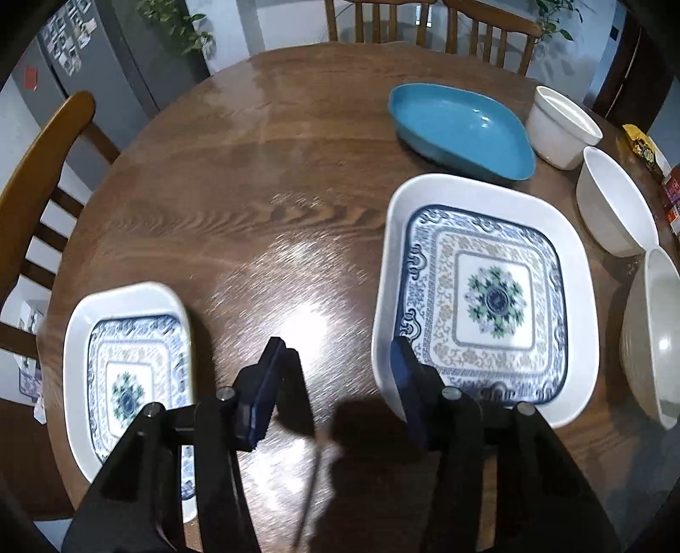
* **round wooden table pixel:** (x=263, y=179)
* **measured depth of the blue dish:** 19.1 centimetres
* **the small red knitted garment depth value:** small red knitted garment not visible
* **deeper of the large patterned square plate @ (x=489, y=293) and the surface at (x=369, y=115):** the surface at (x=369, y=115)
